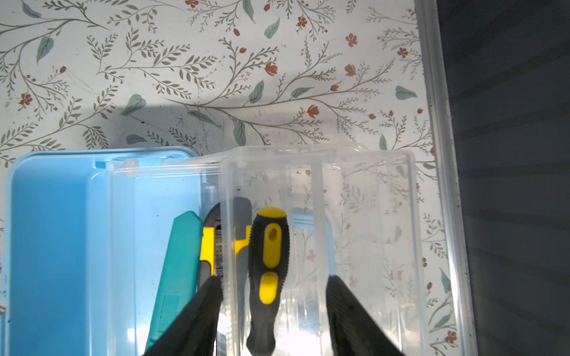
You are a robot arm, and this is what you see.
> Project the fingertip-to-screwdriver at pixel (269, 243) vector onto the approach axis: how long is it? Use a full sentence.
Projected onto the approach axis, the distance from the fingertips to the screwdriver at pixel (269, 243) comes to 2.5 cm.
